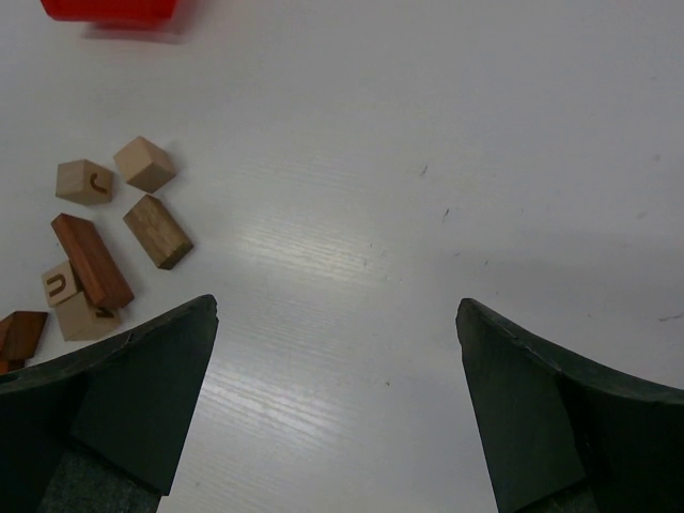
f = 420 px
Seen from the camera, of the tan cube seen at column 142, row 162 and the spot at column 32, row 255 the further one is the spot at column 32, row 255.
Looking through the camera, the brown bar seen at column 157, row 230 is about 33.2 cm away.
Along the camera's viewing axis, the reddish-brown bar seen at column 92, row 260 is 33.2 cm out.
A string stretched from the spot at column 378, row 485 to the tan cube seen at column 142, row 162 would measure 29.2 cm.
Between the brown bar seen at column 157, row 230 and the reddish-brown bar seen at column 92, row 260, the distance is 5.8 cm.
The camera sees the spot at column 168, row 154 at a depth of 35.9 cm.
